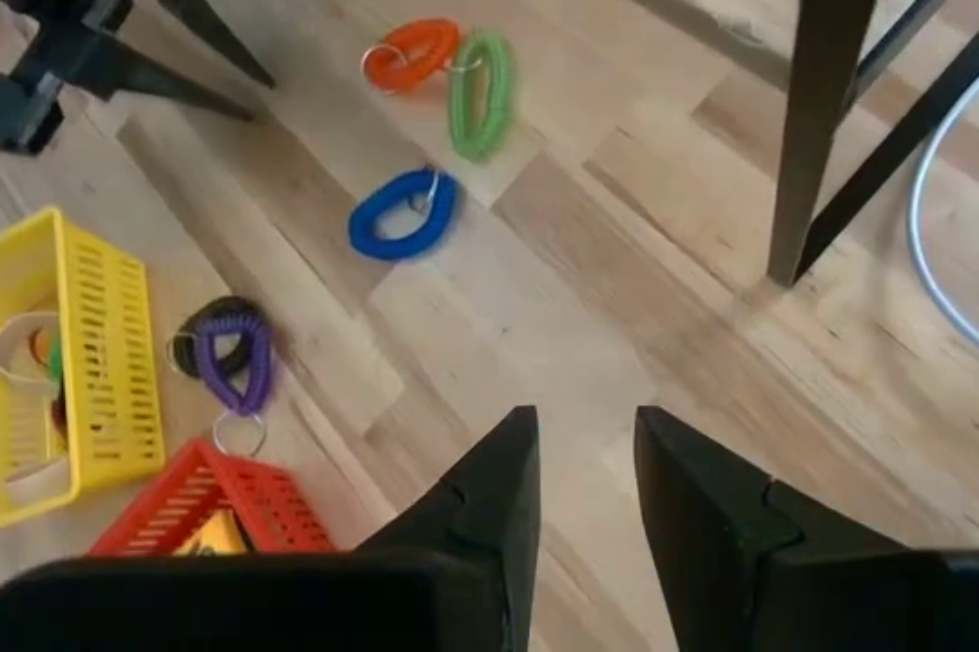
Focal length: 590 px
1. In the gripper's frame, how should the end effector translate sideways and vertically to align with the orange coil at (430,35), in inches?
Left: 2.7 inches / up: 3.6 inches.
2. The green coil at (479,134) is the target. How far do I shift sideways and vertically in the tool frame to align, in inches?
Left: 1.6 inches / up: 1.7 inches.
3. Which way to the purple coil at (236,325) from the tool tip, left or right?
Left.
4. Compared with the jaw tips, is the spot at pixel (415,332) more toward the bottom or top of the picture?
Top.
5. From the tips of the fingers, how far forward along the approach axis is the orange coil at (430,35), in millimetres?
240 millimetres.
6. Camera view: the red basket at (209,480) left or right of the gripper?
Left.
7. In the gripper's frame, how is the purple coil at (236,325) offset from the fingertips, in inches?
Left: 6.7 inches / down: 2.0 inches / forward: 7.4 inches.
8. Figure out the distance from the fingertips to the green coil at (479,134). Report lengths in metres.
0.218 metres.
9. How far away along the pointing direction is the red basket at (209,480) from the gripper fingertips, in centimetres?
12.9 centimetres.
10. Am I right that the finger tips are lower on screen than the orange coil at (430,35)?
Yes.
